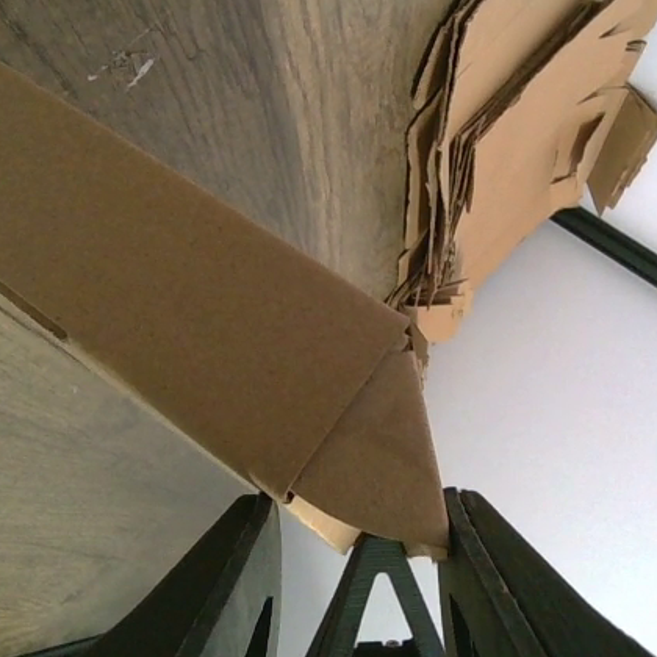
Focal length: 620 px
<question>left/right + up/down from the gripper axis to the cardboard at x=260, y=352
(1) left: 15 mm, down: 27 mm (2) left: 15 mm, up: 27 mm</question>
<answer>2</answer>
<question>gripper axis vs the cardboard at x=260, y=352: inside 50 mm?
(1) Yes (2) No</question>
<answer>1</answer>
